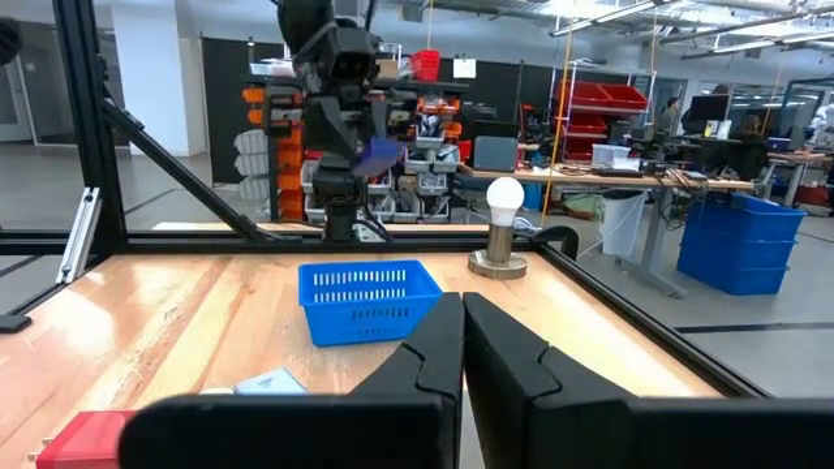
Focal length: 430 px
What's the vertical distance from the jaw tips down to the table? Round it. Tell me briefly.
The tool tip's height over the table is 21 cm.
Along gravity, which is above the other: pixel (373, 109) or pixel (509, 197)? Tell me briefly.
The one that's higher is pixel (373, 109).
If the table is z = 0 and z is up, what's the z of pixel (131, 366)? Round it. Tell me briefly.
Relative to the table, the height of pixel (131, 366) is 0 cm.
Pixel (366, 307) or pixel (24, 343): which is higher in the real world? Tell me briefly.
Of pixel (366, 307) and pixel (24, 343), pixel (366, 307) is higher.
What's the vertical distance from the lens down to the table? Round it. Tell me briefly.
The camera is 26 cm above the table.
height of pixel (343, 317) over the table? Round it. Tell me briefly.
Pixel (343, 317) is 4 cm above the table.
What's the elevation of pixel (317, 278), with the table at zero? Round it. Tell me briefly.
Pixel (317, 278) is 4 cm above the table.
